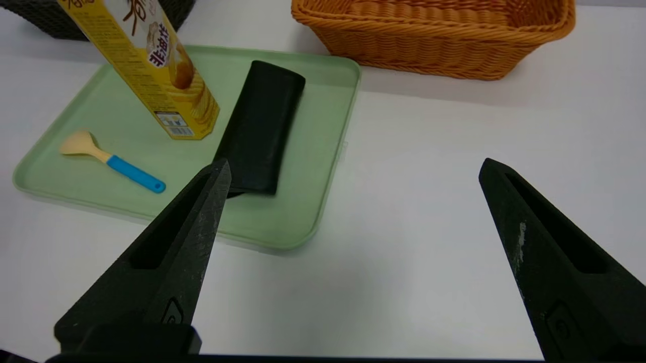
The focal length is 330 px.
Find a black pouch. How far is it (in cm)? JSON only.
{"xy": [256, 132], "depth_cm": 34.4}
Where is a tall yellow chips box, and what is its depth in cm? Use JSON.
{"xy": [126, 26], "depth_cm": 26.7}
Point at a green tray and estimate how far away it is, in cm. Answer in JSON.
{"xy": [272, 222], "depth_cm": 33.0}
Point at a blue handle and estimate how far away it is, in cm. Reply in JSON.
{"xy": [140, 177], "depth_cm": 36.3}
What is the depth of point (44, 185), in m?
0.385
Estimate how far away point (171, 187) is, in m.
0.365
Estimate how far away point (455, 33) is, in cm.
32.0
